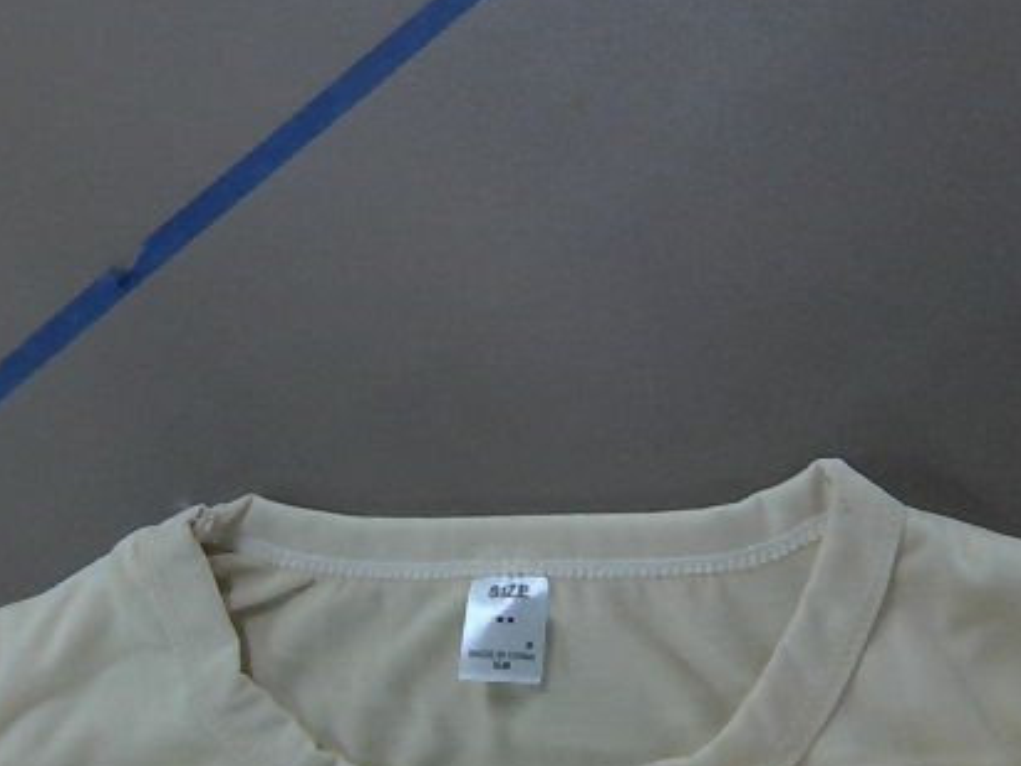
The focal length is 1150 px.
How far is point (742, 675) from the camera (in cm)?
27.5
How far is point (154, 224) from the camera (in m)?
0.33
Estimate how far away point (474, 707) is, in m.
0.29
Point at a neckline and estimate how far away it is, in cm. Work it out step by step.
Position in the image: (826, 504)
Endpoints: (181, 671), (871, 629)
Size in pixels = √((871 - 181)² + (671 - 629)²) = 691 px
Real size ≈ 17.6 cm
Distance from the camera = focal length × real size / size in pixels = 1150 × 17.6 / 691 = 29.3 cm
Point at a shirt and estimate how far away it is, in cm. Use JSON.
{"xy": [816, 705], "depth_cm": 27.0}
